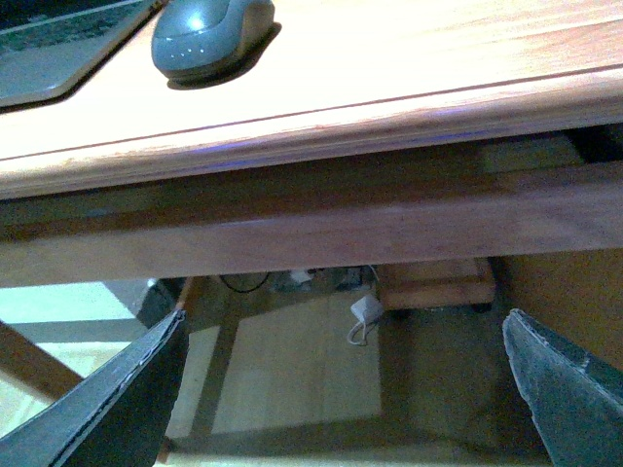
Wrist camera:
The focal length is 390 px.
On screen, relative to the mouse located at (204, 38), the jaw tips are lower.
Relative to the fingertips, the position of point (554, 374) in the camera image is lower.
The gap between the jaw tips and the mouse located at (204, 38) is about 182 mm.
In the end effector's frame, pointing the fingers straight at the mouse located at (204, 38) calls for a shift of 67 mm left and 59 mm up.
